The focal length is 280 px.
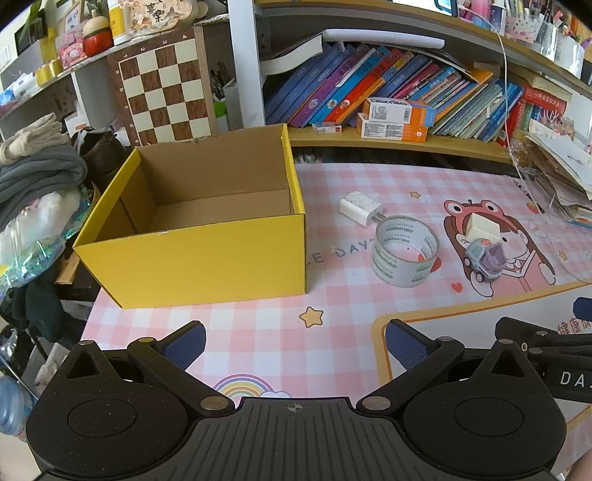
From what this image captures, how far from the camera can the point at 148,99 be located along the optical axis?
320mm

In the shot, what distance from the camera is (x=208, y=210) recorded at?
0.420 meters

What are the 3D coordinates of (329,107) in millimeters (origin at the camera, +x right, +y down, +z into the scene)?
(69, -309, 514)

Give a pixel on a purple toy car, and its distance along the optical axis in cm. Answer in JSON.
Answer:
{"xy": [487, 259], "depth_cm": 29.4}

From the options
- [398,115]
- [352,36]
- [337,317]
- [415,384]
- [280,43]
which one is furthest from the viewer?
[280,43]

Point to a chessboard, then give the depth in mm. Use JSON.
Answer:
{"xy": [163, 89], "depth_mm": 313}

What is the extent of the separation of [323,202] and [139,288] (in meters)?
0.295

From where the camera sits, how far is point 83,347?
74 millimetres

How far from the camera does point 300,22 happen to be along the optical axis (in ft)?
1.671

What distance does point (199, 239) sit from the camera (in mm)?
236

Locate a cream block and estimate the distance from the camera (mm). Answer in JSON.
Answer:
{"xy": [481, 226], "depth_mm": 344}

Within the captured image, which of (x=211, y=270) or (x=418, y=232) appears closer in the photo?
(x=211, y=270)

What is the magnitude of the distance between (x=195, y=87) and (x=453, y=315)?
0.451 m

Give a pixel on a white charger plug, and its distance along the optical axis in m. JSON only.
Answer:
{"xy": [359, 208], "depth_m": 0.376}

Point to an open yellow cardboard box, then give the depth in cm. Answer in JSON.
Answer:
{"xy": [200, 259], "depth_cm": 25.5}

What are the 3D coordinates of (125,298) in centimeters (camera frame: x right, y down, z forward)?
(-20.8, 5.2, 28.8)

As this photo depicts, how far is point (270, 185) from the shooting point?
44.2 cm

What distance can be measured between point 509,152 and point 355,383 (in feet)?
2.152

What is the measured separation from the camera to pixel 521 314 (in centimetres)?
27.2

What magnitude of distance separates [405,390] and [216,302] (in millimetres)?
273

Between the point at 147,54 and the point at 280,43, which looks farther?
the point at 280,43

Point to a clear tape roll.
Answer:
[405, 250]

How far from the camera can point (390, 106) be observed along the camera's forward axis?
1.493 ft
